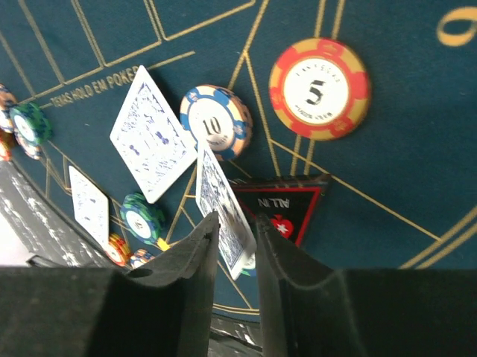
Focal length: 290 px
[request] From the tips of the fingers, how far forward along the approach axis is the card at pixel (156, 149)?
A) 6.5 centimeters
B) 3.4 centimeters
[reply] A
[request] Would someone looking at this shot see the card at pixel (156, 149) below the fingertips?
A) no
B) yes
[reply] A
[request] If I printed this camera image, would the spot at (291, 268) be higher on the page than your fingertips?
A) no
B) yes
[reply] A
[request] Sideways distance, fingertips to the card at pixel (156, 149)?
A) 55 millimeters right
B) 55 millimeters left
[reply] B
